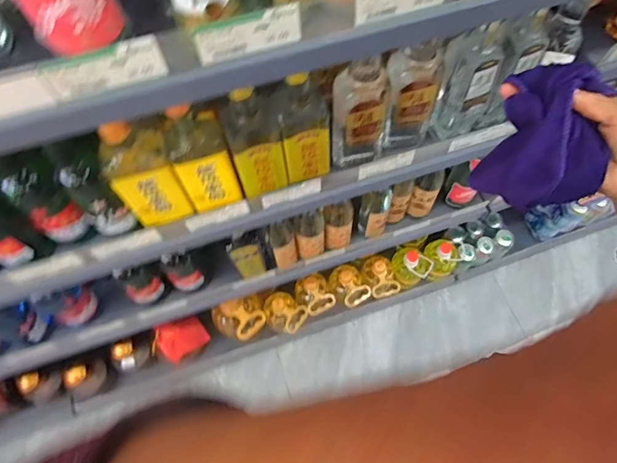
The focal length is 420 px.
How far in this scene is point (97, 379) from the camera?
3.800 feet

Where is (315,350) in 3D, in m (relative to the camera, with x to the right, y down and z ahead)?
(0.025, 0.401, 1.414)

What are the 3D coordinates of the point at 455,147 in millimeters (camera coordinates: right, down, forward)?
(251, -142, 706)

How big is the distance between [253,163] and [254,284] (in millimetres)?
428

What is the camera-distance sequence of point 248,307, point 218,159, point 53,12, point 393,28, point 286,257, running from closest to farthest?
point 53,12
point 393,28
point 218,159
point 286,257
point 248,307

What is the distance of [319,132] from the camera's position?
0.570 m

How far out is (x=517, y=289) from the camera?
150.0 centimetres

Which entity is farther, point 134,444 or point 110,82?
point 110,82

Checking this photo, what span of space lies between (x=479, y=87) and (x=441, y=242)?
2.330 ft

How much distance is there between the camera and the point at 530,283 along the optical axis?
4.904 ft

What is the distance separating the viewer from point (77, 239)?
0.635 m

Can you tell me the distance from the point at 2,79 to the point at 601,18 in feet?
2.721

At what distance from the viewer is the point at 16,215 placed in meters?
0.582

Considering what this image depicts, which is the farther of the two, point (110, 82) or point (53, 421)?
point (53, 421)

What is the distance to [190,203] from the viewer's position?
0.624 m

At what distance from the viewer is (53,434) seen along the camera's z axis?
1.248m

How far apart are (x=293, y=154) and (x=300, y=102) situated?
0.080 meters

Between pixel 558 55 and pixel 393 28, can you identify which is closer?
pixel 393 28

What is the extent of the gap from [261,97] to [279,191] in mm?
168

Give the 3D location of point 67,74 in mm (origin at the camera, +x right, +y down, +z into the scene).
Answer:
(-205, -134, 368)

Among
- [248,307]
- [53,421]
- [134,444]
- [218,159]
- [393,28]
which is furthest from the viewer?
[53,421]

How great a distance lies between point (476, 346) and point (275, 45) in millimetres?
1333

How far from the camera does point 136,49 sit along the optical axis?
1.192 feet
